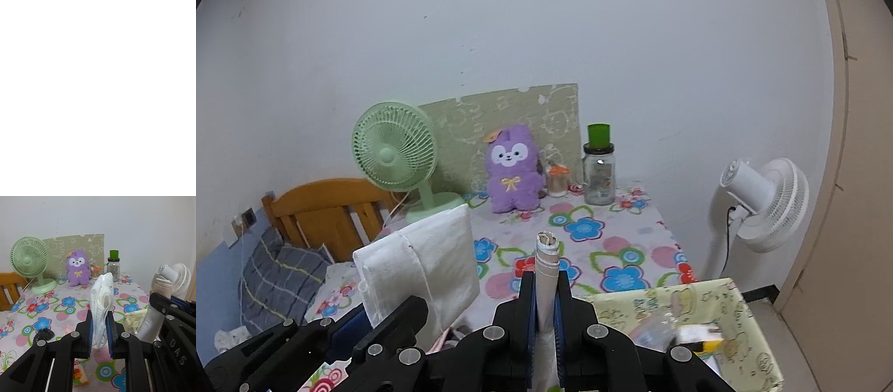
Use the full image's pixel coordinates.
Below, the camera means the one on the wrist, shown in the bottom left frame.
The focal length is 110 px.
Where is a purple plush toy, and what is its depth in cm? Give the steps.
Location: (78, 267)
Edges: (66, 269), (89, 266)
Apparent size = sqrt((89 - 66)^2 + (269 - 266)^2) = 23 px
Actual size ≈ 13.4 cm
Depth = focal length * actual size / apparent size = 110 * 13.4 / 23 = 64.1 cm
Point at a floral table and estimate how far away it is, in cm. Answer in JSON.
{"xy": [55, 303], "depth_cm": 48.8}
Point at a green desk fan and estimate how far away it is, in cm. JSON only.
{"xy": [30, 262], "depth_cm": 43.7}
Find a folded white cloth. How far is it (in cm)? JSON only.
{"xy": [102, 303], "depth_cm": 10.9}
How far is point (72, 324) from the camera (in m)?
0.375
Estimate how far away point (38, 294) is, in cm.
55.3
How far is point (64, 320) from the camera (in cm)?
39.2
